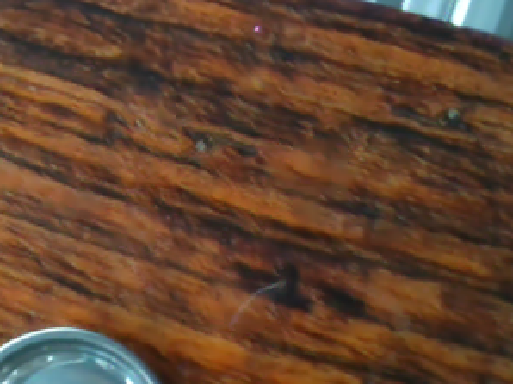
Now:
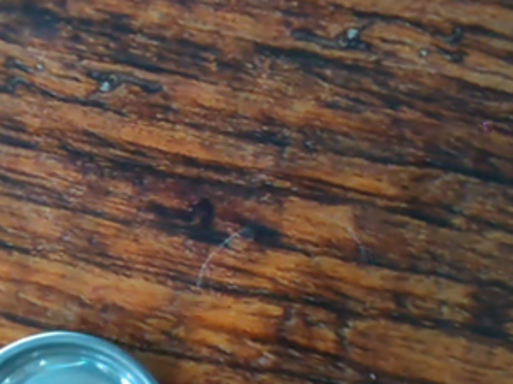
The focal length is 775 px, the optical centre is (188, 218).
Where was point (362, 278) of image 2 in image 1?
[446, 356]
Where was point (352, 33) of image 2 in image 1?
[452, 113]
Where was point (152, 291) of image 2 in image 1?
[229, 350]
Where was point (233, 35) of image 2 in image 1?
[332, 107]
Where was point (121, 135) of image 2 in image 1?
[212, 194]
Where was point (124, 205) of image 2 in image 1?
[209, 263]
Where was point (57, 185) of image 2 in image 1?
[145, 238]
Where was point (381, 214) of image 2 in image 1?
[470, 293]
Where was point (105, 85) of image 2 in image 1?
[201, 145]
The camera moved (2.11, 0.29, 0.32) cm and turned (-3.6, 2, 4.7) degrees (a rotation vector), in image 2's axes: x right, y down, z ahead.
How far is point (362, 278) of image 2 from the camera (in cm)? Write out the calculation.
Same point in image 1: (446, 356)
Lens distortion: small
Without the rotation = (446, 356) rotated by (3.6, -2, -4.7) degrees = (423, 285)
Disparity in x = 423 − 362 = 61 px
Pixels from centre = 423 − 188 = 235 px
Depth = (focal length × move right − pixels from centre × move ahead) / disparity = (775 × 2.11 − 235 × 0.32) / 61 = (1635.25 − 75.2) / 61 = 1560.05 / 61 = 25.6 cm
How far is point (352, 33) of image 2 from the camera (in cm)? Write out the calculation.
Same point in image 1: (452, 113)
Lens distortion: small
Without the rotation = (452, 113) rotated by (3.6, -2, -4.7) degrees = (414, 44)
Disparity in x = 414 − 352 = 62 px
Pixels from centre = 414 − 188 = 226 px
Depth = (focal length × move right − pixels from centre × move ahead) / disparity = (775 × 2.11 − 226 × 0.32) / 62 = (1635.25 − 72.32) / 62 = 1562.93 / 62 = 25.2 cm
